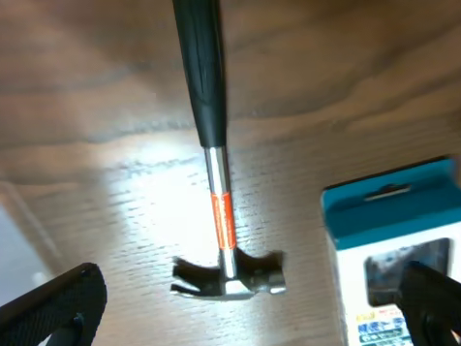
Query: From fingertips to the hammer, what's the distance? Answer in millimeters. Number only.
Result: 94
